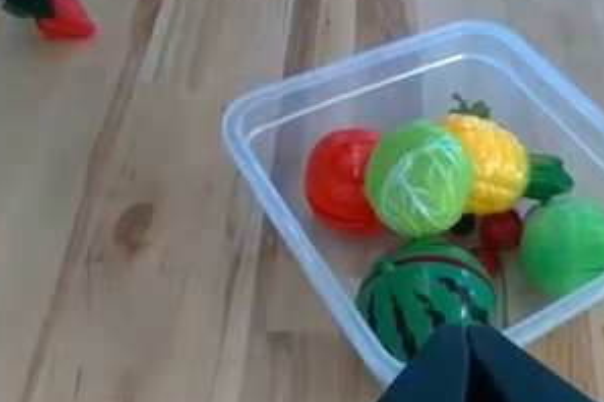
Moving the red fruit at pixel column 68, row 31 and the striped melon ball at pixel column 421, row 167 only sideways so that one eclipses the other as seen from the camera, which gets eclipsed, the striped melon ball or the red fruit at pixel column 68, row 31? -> the red fruit
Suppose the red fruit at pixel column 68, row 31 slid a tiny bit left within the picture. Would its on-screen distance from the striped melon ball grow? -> yes
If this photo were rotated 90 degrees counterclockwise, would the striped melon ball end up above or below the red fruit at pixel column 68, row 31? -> above
